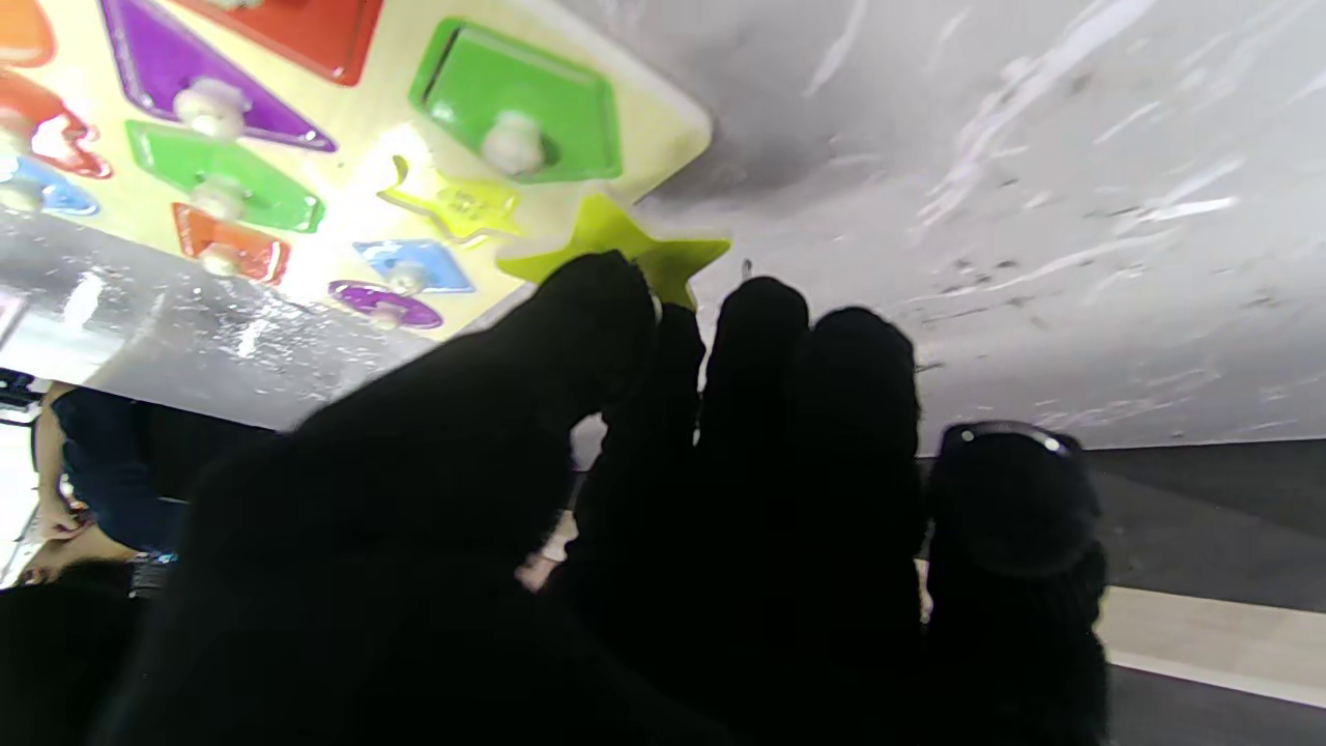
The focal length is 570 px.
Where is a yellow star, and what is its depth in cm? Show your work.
Position in the image: (471, 208)
Edge pixels: (385, 188), (515, 225)
Apparent size = √((515 − 385)² + (225 − 188)²) = 135 px
Physical size ≈ 3.9 cm
Distance from the camera = focal length × physical size ÷ apparent size = 570 × 3.9 ÷ 135 = 16.5 cm
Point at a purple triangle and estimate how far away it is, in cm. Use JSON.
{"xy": [168, 58], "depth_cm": 12.8}
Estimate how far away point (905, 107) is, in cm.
11.7
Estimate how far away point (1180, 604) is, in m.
0.282
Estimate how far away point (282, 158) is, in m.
0.159
